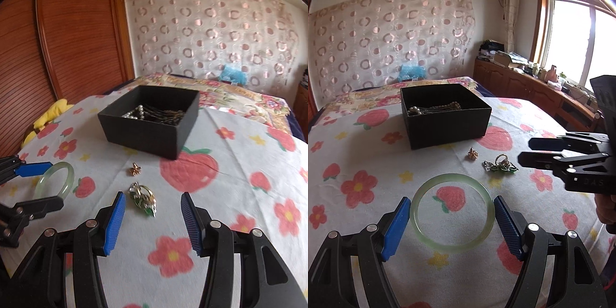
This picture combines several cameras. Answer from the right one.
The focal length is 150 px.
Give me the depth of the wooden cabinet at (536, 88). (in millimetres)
~1236 millimetres
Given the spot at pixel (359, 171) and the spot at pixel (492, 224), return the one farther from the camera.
the spot at pixel (359, 171)
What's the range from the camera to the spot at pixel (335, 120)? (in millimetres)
~249 millimetres
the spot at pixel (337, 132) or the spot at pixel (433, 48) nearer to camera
the spot at pixel (337, 132)
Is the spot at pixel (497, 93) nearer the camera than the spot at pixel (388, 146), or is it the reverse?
the spot at pixel (388, 146)
